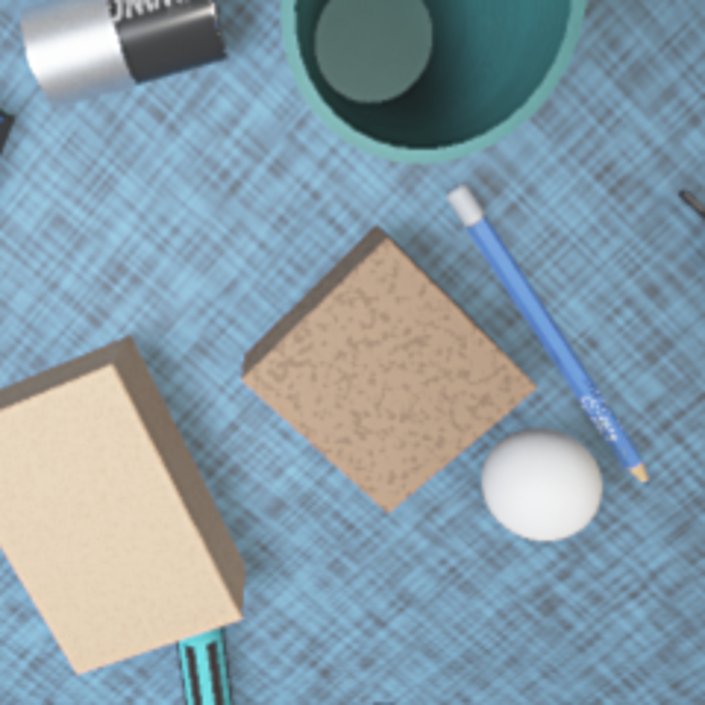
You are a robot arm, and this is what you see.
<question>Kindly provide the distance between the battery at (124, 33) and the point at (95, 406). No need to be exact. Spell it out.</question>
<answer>one hundred twenty-five millimetres</answer>
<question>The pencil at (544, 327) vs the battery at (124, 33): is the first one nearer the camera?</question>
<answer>no</answer>
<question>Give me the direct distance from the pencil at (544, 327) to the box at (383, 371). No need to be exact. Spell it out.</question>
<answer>sixty-eight millimetres</answer>
